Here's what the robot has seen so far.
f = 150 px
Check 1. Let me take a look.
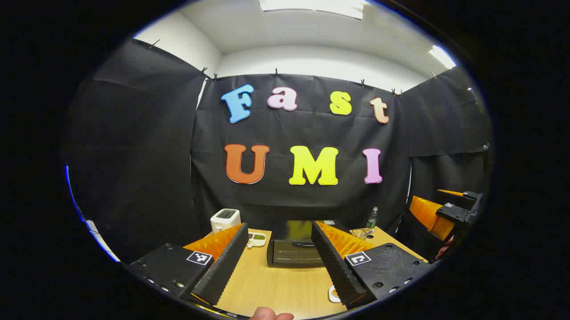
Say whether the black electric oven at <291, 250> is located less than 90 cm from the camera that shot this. yes
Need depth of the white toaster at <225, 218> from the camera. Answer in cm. about 56.1 cm
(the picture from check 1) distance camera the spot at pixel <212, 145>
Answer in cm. about 83.7 cm
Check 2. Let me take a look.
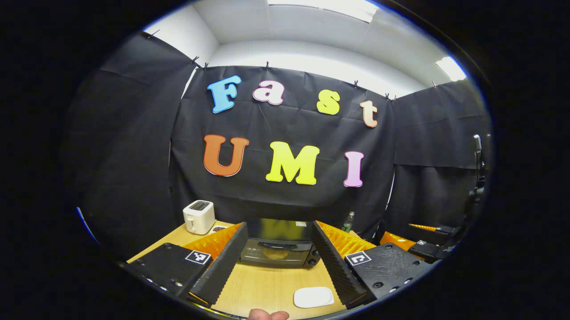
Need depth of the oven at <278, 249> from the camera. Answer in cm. about 37.7 cm
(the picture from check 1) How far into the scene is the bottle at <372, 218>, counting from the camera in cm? about 61.5 cm
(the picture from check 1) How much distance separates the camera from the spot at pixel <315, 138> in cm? about 86.7 cm
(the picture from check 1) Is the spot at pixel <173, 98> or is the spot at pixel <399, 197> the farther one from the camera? the spot at pixel <399, 197>
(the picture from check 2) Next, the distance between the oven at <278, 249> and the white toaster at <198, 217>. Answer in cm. about 39.2 cm
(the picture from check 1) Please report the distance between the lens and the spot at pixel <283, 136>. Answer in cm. about 86.1 cm
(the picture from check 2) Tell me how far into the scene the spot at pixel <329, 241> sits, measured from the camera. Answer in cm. about 9.6 cm
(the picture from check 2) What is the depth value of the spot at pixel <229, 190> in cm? about 79.9 cm
